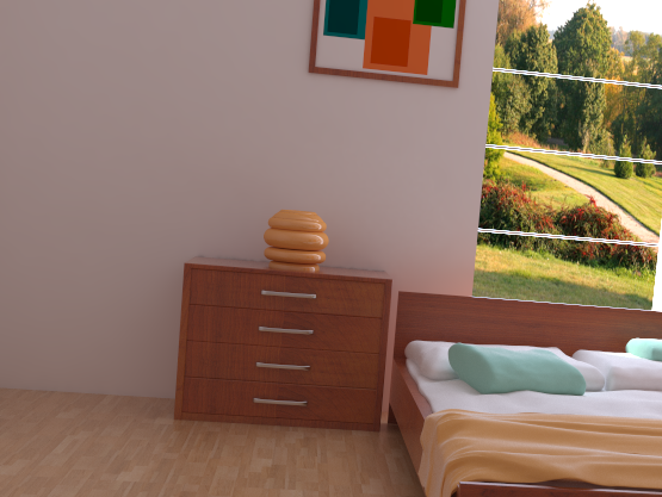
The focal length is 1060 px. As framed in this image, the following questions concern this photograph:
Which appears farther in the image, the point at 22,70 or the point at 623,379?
the point at 22,70

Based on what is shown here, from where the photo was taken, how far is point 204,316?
4.20 meters

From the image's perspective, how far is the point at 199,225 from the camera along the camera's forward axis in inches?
181

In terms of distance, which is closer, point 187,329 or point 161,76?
point 187,329

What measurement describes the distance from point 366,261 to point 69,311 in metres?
1.27

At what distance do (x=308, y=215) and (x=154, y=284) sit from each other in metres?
0.77

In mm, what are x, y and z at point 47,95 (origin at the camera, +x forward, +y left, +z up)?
(4550, 1163, 627)

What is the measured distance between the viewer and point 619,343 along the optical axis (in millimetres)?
4400

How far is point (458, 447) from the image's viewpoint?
8.92 ft

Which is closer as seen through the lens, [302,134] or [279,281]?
[279,281]

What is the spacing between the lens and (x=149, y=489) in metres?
3.25

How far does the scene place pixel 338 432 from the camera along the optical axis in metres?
4.19

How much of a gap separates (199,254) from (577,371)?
1.75 m

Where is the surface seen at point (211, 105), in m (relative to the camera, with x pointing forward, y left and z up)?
(4.56, 0.50, 0.60)

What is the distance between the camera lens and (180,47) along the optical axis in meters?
4.55

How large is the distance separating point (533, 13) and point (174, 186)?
3083 millimetres

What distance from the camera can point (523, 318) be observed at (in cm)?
439

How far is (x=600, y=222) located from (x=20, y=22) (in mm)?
3776

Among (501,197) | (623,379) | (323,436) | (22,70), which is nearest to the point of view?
(623,379)

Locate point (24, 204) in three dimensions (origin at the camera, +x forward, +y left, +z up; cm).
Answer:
(457, 127, 18)

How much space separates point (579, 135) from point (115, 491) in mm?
4385

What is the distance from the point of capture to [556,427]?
295 centimetres

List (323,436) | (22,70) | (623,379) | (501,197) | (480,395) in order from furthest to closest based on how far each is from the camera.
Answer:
(501,197) > (22,70) > (323,436) > (623,379) > (480,395)
